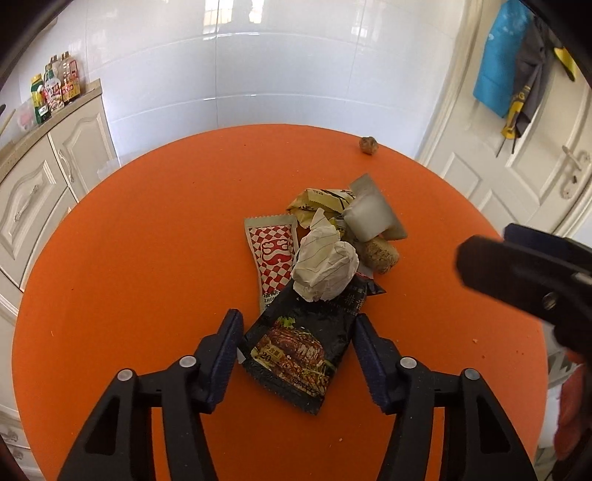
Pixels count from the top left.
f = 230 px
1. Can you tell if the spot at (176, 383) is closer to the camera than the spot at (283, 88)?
yes
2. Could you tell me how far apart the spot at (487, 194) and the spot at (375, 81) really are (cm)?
69.4 cm
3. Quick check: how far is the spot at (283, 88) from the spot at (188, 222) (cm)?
81.4 cm
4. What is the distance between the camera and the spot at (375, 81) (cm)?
76.7 cm
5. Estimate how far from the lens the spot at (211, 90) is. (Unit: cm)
67.1 cm
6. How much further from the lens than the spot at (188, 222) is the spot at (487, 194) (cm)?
54.6 cm
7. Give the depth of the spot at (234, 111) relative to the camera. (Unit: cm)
77.6 cm
